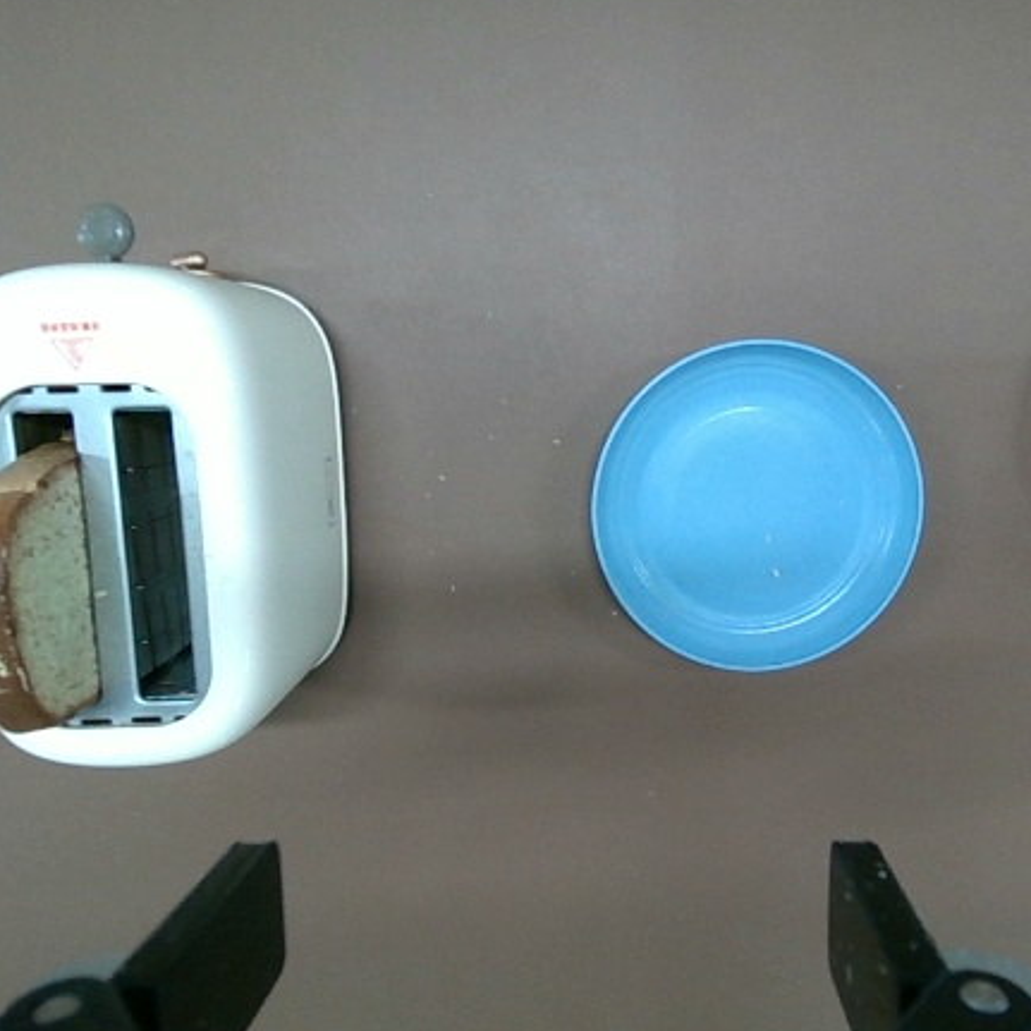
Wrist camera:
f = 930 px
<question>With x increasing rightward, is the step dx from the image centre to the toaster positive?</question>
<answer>no</answer>
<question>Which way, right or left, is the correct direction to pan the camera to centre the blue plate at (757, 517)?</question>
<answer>right</answer>
